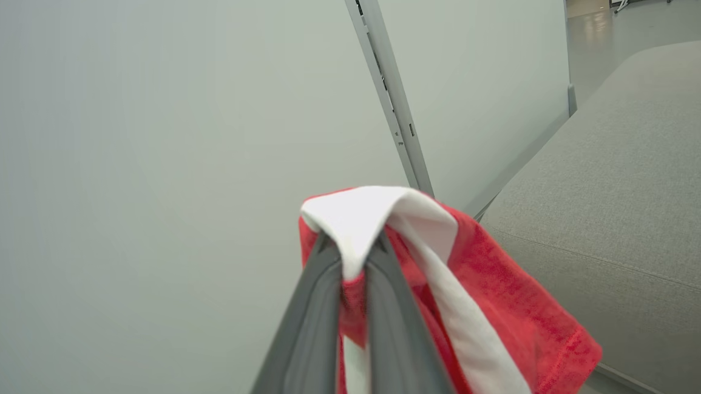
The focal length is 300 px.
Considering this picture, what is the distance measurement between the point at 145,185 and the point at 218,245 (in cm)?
16.1

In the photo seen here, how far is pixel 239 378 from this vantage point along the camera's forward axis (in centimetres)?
61.3

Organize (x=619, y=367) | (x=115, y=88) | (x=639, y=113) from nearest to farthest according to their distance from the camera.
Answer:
(x=115, y=88), (x=619, y=367), (x=639, y=113)

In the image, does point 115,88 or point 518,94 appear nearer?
point 115,88

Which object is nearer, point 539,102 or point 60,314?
point 60,314

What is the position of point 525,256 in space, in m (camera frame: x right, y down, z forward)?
(0.316, 0.107, 0.532)

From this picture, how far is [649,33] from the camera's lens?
2.283 metres

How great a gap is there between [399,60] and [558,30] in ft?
2.959

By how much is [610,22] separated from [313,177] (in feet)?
12.665

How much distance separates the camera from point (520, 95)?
41.90 inches

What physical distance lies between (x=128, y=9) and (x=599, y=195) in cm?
81.0

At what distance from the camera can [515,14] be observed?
966 millimetres

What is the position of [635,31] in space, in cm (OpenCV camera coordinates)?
(247.4, -143.2, 242.8)

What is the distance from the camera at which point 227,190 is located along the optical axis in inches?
21.03

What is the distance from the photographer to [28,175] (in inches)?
14.35

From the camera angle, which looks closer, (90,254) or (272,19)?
(90,254)

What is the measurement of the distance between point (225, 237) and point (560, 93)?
4.722ft

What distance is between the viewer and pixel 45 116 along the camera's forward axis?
364 millimetres

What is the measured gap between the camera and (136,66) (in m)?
0.414

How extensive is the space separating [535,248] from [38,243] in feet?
2.553

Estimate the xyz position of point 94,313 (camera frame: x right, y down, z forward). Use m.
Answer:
(-0.404, 0.184, 0.442)

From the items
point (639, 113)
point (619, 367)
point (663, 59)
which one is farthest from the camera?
point (663, 59)

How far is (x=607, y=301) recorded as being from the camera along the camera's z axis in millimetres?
441
